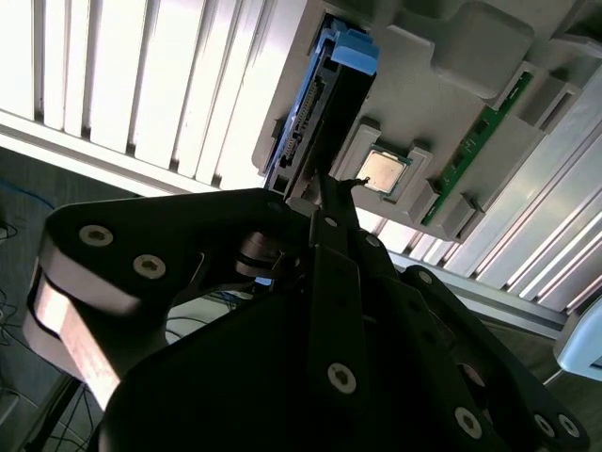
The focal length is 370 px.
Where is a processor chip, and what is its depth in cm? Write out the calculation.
Location: (381, 167)
Edge pixels: (370, 188), (391, 154)
Apparent size = √((391 - 370)² + (188 - 154)²) = 40 px
True size ≈ 3.3 cm
Depth = focal length × true size / apparent size = 370 × 3.3 / 40 = 30.5 cm
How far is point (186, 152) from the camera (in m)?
0.330
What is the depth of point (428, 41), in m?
0.263
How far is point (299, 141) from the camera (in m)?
0.158
